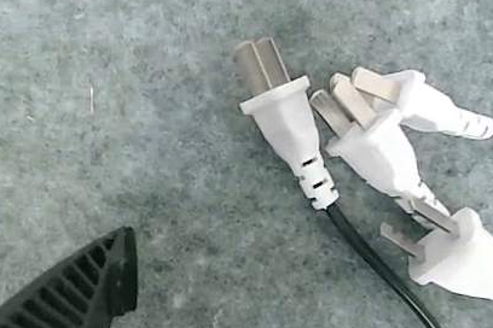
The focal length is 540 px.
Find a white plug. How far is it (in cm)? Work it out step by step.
Location: (427, 110)
Endpoints: (410, 127), (432, 87)
Apparent size = √((432 − 410)² + (127 − 87)²) = 46 px
Real size ≈ 1.3 cm
Depth = focal length × real size / apparent size = 540 × 1.3 / 46 = 15.3 cm
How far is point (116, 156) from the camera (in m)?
0.16
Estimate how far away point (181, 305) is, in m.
0.16
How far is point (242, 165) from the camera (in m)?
0.17
